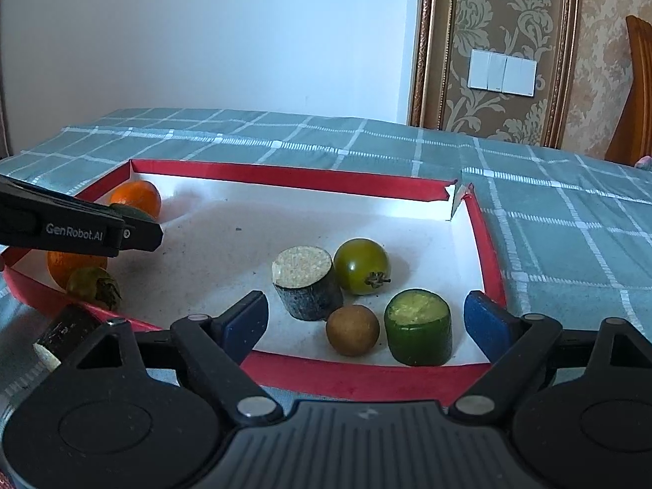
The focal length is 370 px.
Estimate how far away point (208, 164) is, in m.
0.312
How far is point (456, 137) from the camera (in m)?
0.561
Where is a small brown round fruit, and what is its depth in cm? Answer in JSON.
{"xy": [352, 326], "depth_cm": 17.2}
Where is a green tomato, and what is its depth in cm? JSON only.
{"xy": [360, 259], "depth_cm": 20.9}
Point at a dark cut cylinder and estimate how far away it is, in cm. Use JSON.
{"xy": [302, 272], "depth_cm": 19.1}
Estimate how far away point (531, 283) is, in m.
0.245
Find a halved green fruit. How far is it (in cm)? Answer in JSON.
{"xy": [415, 315], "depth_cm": 16.9}
